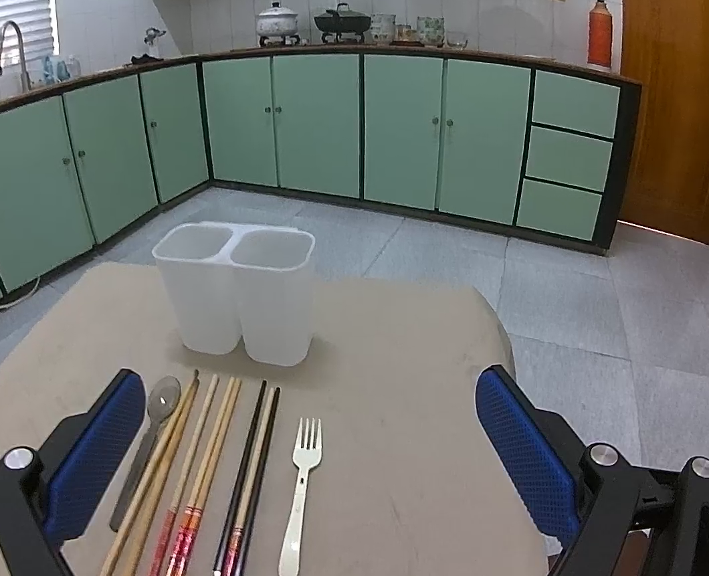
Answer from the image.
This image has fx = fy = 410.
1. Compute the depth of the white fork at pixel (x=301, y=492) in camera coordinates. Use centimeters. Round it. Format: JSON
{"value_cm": 29}
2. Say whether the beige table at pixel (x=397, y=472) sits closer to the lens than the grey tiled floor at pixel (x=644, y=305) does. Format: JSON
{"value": true}
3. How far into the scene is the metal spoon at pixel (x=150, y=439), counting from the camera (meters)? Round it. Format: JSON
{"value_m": 0.31}
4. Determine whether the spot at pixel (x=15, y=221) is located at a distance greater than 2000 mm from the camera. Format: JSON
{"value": false}
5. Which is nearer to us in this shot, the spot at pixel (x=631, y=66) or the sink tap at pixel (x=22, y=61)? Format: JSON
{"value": "sink tap at pixel (x=22, y=61)"}
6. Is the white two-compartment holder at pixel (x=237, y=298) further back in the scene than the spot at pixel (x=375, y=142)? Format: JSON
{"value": false}
